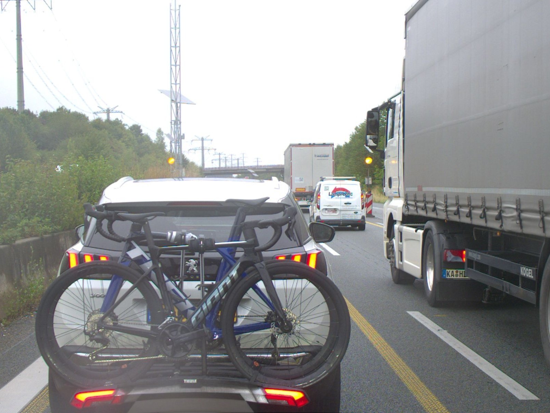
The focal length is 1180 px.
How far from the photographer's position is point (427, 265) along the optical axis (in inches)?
626

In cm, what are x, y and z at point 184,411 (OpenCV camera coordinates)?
(-46, 103, 599)

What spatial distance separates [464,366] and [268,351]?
3.70 m

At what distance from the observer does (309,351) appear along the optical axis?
22.4ft

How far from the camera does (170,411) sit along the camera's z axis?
236 inches

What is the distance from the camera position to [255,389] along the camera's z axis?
239 inches

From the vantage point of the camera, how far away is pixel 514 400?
27.7ft

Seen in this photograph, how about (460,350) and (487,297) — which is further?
(487,297)

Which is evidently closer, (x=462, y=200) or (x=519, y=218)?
(x=519, y=218)

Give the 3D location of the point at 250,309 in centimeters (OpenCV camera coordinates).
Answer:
(-14, 59, 677)

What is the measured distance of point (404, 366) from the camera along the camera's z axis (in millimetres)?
10114

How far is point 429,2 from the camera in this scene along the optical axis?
616 inches

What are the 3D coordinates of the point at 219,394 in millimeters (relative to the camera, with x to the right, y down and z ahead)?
(-285, 960, 6050)

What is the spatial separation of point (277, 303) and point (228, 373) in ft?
2.24

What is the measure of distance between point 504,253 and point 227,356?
7.92m

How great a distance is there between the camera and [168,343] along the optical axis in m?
6.07

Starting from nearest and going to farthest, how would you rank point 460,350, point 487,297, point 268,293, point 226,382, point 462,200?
point 226,382 → point 268,293 → point 460,350 → point 462,200 → point 487,297

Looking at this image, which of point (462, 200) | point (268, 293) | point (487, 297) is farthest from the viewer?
point (487, 297)

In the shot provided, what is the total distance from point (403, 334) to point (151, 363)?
252 inches

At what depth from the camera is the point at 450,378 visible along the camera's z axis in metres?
9.51

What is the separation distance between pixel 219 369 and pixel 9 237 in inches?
337

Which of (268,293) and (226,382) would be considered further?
(268,293)

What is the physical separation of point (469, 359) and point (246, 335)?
179 inches
